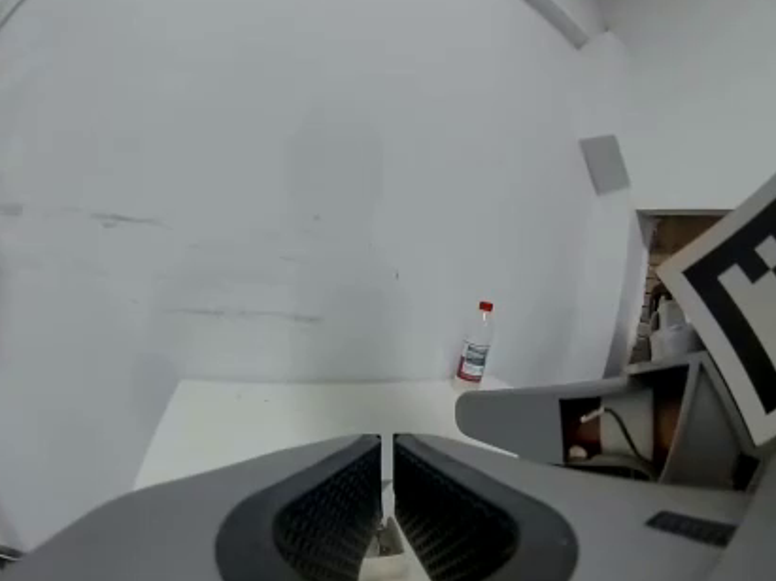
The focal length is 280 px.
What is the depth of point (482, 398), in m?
0.14
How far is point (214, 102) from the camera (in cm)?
44.2
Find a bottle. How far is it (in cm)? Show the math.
Position in the image: (471, 366)
Opposite edges: (468, 379), (486, 302)
Apparent size = √((486 - 468)² + (379 - 302)²) = 79 px
Real size ≈ 19.0 cm
Depth = focal length × real size / apparent size = 280 × 19.0 / 79 = 67.3 cm
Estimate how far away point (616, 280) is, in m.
0.89
